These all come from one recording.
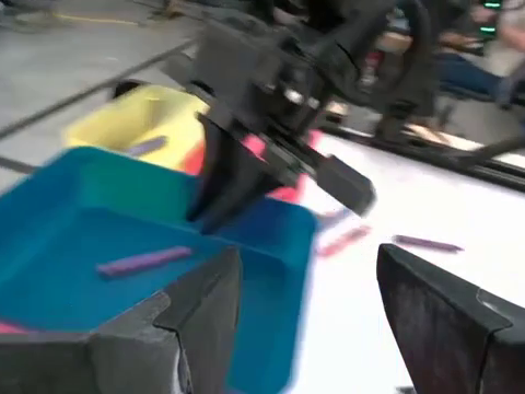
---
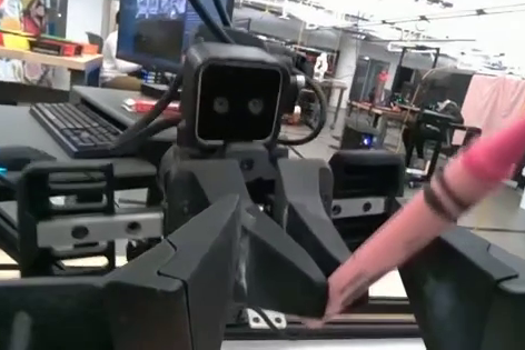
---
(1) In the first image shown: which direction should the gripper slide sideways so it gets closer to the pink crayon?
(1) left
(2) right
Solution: 1
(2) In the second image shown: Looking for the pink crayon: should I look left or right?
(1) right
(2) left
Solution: 1
